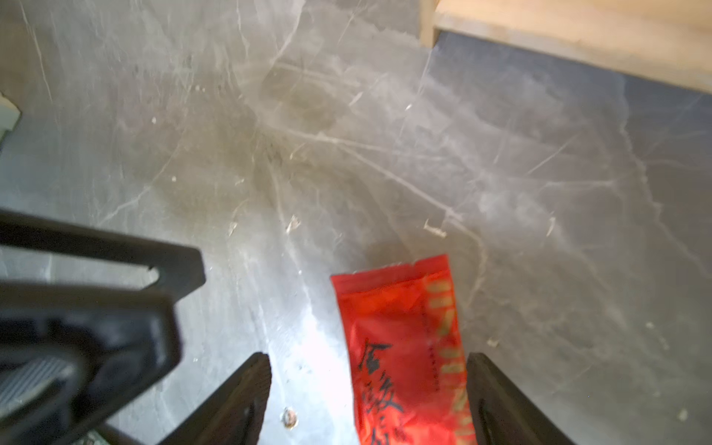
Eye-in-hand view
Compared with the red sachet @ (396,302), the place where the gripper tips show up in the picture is lower.
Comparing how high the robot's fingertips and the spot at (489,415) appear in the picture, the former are higher.
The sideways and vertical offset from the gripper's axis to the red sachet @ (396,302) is 14mm to the right and 9mm up.
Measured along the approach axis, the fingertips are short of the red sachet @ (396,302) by 22mm.
